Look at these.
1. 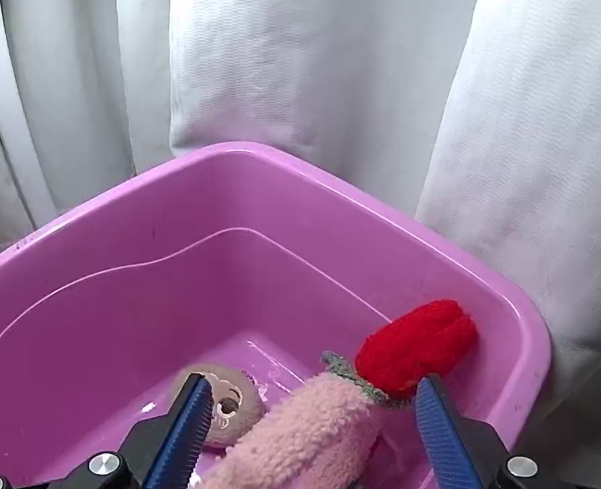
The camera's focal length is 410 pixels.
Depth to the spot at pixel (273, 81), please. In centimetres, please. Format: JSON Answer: {"result_cm": 25}
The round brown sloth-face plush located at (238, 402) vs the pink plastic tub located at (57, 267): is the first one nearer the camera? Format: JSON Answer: {"result": false}
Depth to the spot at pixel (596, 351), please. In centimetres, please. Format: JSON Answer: {"result_cm": 16}
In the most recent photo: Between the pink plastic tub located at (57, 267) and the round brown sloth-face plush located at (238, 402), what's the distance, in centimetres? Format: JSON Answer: {"result_cm": 16}
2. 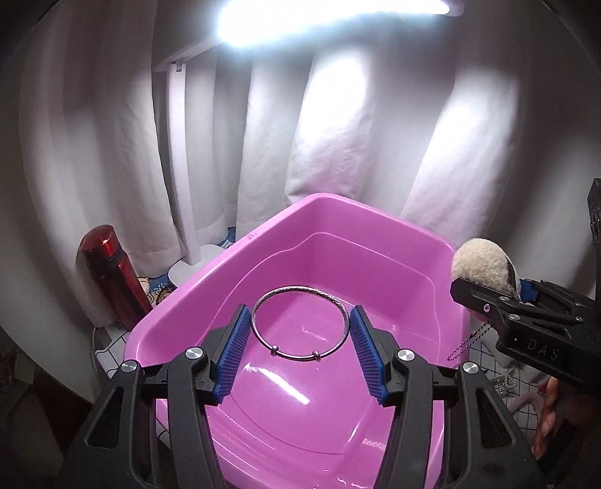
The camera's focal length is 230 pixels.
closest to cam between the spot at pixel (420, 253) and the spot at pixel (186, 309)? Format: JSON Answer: {"result": "spot at pixel (186, 309)"}
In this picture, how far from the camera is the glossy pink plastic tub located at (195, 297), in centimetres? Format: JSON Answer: {"result_cm": 19}
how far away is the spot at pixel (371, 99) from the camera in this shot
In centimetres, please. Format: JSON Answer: {"result_cm": 25}
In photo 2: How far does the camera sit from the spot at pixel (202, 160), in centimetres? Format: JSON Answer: {"result_cm": 37}
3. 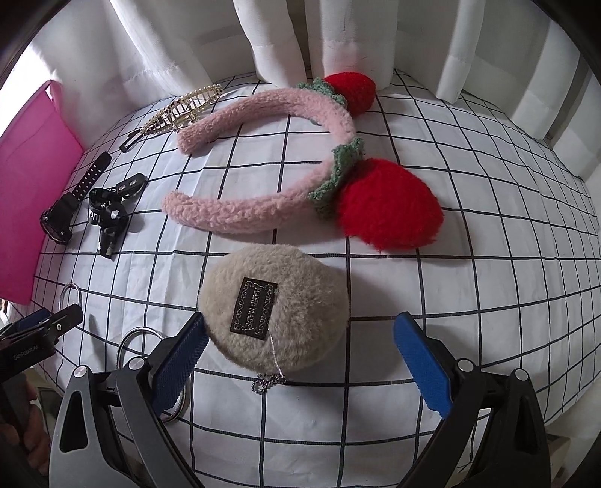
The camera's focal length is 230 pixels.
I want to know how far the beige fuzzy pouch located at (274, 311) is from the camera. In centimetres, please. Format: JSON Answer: {"result_cm": 9}
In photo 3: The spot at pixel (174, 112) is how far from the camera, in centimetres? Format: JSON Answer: {"result_cm": 22}
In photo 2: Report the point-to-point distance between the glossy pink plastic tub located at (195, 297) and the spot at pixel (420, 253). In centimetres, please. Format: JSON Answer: {"result_cm": 31}
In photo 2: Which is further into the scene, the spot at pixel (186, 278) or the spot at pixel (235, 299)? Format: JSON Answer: {"result": "spot at pixel (186, 278)"}
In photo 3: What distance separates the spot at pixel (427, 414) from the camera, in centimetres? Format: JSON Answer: {"result_cm": 10}
